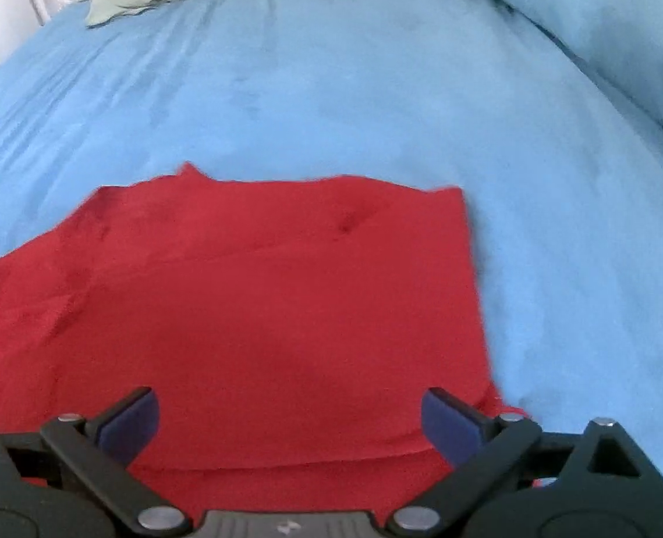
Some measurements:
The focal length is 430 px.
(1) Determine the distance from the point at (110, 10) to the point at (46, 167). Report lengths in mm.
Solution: about 683 mm
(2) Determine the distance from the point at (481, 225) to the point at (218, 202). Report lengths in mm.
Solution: about 185 mm
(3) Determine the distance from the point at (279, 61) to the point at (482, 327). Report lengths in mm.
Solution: about 414 mm
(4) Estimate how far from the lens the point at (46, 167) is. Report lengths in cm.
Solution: about 41.1 cm
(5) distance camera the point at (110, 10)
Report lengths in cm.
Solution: about 81.5 cm
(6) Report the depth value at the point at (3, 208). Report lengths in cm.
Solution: about 37.3 cm
